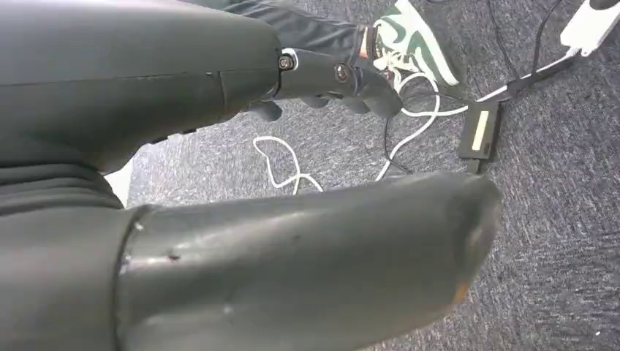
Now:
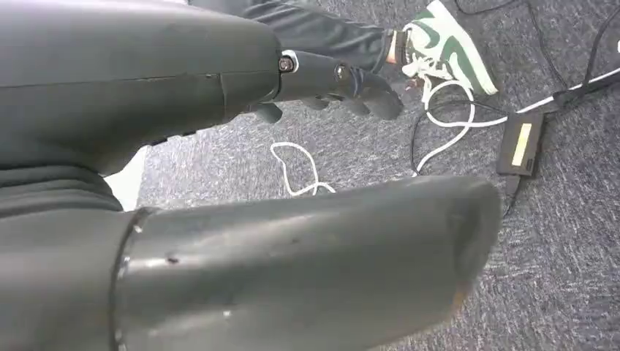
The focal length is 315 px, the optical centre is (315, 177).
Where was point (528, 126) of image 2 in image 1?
[485, 113]
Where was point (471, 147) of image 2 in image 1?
[437, 134]
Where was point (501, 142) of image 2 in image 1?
[463, 129]
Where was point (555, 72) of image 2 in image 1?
[509, 63]
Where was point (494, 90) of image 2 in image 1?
[455, 81]
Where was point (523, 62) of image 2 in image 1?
[482, 54]
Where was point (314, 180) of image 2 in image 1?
[296, 172]
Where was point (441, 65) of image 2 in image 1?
[407, 58]
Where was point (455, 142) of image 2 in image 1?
[423, 130]
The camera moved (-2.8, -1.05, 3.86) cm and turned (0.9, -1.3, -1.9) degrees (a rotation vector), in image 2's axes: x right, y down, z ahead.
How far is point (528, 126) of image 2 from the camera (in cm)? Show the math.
Match in image 1: (485, 113)
Lens distortion: small
Corrected for the turn = (485, 113) rotated by (-0.9, 1.3, 1.9) degrees = (496, 123)
Parallax in x = 496 - 528 = -32 px
Pixels from centre = 496 - 315 = 181 px
Depth = (focal length × move right - pixels from centre × move ahead) / parallax = (315 × (-2.8) - 181 × 3.86) / (-32) = (-882 - 698.66) / (-32) = -1580.66 / (-32) = 49.4 cm
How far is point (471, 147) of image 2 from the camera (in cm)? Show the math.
Match in image 1: (437, 134)
Lens distortion: small
Corrected for the turn = (437, 134) rotated by (-0.9, 1.3, 1.9) degrees = (446, 143)
Parallax in x = 446 - 471 = -25 px
Pixels from centre = 446 - 315 = 131 px
Depth = (focal length × move right - pixels from centre × move ahead) / parallax = (315 × (-2.8) - 131 × 3.86) / (-25) = (-882 - 505.66) / (-25) = -1387.66 / (-25) = 55.5 cm
